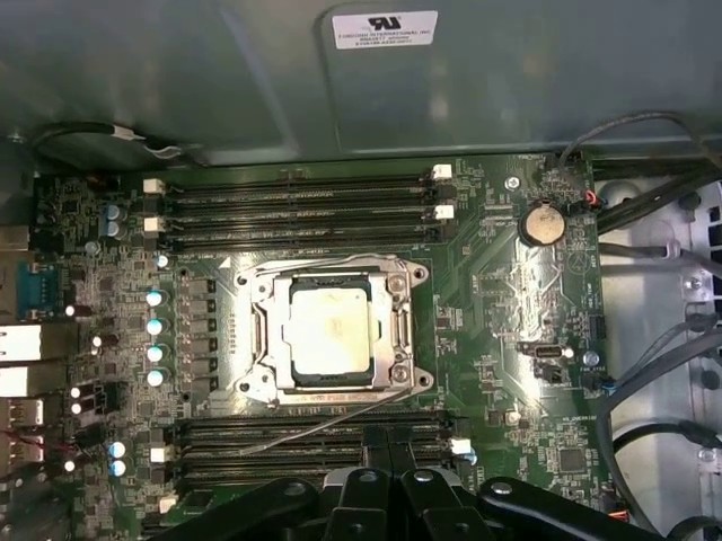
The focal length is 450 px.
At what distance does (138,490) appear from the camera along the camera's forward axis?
0.233 meters

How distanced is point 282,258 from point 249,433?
3.66 inches

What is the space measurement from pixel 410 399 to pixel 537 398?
67 mm

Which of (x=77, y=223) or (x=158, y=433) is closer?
(x=158, y=433)

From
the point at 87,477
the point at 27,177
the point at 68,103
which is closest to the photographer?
the point at 68,103

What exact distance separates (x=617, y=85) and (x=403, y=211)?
10.8 centimetres

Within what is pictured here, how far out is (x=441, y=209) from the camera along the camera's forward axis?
22.1 centimetres

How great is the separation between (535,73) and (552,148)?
3.40 inches

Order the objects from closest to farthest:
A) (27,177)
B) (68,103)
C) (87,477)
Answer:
(68,103)
(27,177)
(87,477)

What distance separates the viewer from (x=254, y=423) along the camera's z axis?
0.233 meters

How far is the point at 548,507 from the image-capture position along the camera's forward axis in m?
0.099

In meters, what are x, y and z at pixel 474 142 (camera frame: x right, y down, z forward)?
(0.060, -0.069, 0.230)

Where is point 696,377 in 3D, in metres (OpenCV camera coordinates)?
(0.187, 0.056, 0.245)

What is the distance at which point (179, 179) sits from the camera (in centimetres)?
24.3

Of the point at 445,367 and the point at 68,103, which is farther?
the point at 445,367

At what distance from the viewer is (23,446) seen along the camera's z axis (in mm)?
221

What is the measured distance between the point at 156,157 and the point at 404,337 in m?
0.159

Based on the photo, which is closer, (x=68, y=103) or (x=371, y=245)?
(x=68, y=103)

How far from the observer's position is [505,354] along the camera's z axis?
23.4cm

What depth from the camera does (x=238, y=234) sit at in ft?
0.787

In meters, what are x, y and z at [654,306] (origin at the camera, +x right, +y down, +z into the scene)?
(0.166, 0.017, 0.248)

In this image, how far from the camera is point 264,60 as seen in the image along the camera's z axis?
5.80 inches

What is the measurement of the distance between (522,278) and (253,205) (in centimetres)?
14.9
